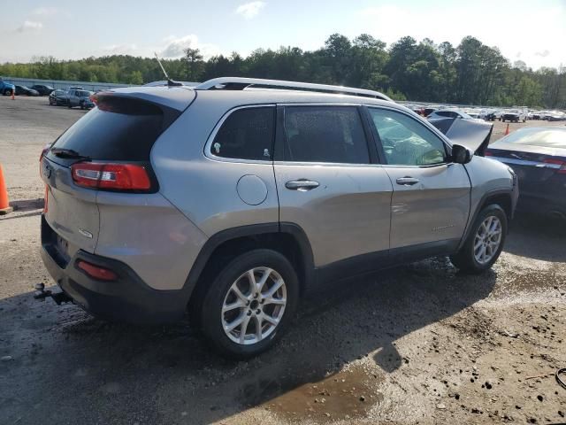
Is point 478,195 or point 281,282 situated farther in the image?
point 478,195

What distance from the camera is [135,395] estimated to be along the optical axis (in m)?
2.85

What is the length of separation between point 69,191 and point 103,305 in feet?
2.36

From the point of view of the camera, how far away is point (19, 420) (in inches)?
101

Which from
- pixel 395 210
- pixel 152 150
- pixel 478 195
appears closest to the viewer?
pixel 152 150

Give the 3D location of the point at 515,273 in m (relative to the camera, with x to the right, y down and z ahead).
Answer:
(2.65, 0.69, 5.30)

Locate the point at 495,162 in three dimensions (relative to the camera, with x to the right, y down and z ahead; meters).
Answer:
(2.33, -0.55, 5.09)

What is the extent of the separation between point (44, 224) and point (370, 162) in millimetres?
2538

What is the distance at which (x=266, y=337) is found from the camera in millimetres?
3312

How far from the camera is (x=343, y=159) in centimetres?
360

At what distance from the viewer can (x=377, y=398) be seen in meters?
2.96

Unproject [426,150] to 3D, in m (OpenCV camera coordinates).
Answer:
(1.33, -0.57, 4.32)

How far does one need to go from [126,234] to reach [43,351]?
1326mm

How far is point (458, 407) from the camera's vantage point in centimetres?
290

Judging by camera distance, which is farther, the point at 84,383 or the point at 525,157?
the point at 525,157

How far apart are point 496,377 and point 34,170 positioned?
972cm

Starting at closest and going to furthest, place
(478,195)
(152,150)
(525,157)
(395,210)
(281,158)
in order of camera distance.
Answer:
(152,150) → (281,158) → (395,210) → (478,195) → (525,157)

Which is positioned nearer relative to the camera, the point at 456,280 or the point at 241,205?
the point at 241,205

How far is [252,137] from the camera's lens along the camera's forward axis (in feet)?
10.4

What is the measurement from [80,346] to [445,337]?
281cm

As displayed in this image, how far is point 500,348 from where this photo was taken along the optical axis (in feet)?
11.9

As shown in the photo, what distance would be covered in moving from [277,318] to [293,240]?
0.57 metres

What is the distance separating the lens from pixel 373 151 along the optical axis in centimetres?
381
